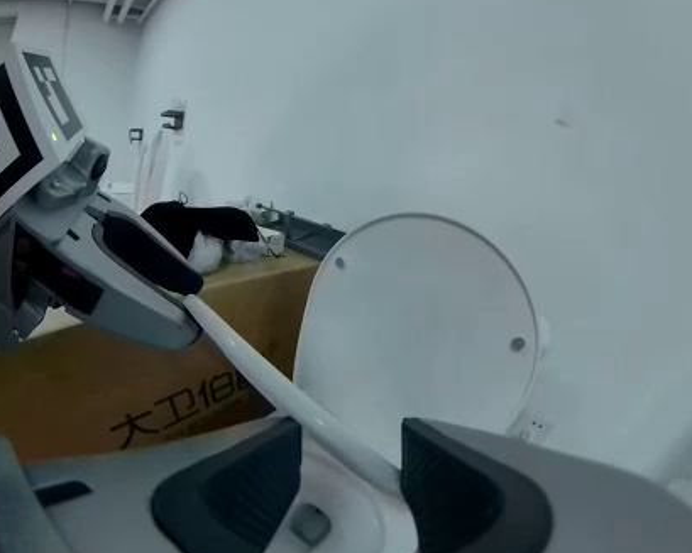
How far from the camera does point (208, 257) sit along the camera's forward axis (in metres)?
0.440

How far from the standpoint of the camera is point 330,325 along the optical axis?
1.387 ft

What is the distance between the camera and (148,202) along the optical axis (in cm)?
94.3

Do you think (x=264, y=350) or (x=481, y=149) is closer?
(x=481, y=149)

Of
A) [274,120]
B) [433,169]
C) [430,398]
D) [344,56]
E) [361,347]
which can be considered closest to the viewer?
[430,398]

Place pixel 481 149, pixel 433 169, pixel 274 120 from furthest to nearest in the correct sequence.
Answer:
pixel 274 120
pixel 433 169
pixel 481 149

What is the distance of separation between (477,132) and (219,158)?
3.297 ft

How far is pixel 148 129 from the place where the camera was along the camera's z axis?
165.0 centimetres

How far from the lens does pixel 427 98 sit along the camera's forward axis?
1.573ft

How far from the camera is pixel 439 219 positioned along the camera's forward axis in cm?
30.9

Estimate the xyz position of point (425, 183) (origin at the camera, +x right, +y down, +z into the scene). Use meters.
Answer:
(0.169, -0.201, 0.521)

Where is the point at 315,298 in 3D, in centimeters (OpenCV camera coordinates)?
(-5.3, 3.8, 43.6)

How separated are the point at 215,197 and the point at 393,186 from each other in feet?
2.816

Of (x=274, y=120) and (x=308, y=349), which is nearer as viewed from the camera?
(x=308, y=349)

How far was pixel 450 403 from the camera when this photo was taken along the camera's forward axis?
1.020 feet

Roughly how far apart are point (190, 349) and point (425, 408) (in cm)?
39.6

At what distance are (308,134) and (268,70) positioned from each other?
356mm

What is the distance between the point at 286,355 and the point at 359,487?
34.4 centimetres

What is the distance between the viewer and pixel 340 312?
0.408 metres

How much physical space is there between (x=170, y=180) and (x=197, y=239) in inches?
55.46

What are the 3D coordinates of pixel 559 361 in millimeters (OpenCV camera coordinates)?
(426, 163, 403)

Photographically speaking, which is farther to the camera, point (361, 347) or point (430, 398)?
point (361, 347)

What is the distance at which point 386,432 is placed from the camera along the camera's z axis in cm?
37.8
